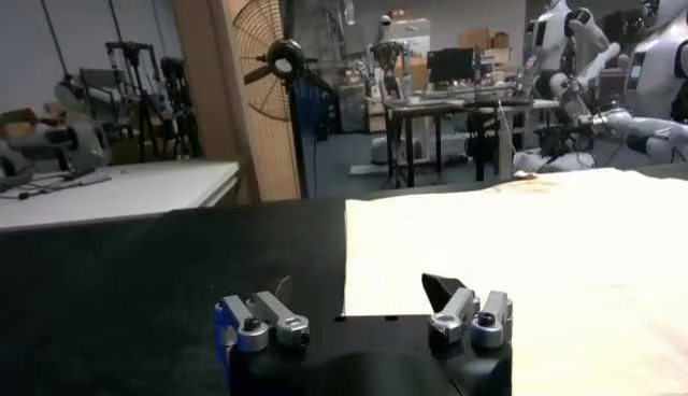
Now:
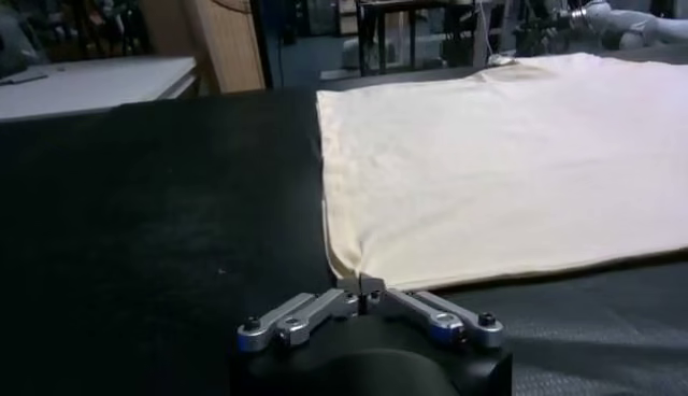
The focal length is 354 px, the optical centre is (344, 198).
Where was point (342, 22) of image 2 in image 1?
[371, 121]
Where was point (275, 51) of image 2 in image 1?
[310, 148]
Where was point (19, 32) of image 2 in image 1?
[93, 136]
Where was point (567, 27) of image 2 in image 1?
[589, 132]
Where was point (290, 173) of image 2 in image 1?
[327, 295]
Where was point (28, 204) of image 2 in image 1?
[80, 317]
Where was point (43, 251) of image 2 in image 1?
[88, 373]
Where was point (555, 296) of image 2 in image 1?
out of view
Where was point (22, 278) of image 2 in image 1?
out of view
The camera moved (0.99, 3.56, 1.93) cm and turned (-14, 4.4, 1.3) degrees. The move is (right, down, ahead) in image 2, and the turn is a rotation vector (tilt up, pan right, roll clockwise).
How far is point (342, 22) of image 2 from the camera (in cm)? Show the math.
Match in image 1: (371, 121)
Lens distortion: small
Without the rotation = (371, 121) rotated by (14, -4.4, -1.3) degrees = (342, 23)
Parallax in y = 23 − 22 = 1 px, too small to triangulate
Estimated depth ≈ 582.0 cm
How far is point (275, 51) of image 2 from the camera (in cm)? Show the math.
Match in image 1: (310, 148)
Lens distortion: small
Without the rotation = (310, 148) rotated by (14, -4.4, -1.3) degrees = (277, 55)
Parallax in y = 55 − 51 = 4 px, too small to triangulate
Estimated depth ≈ 511.1 cm
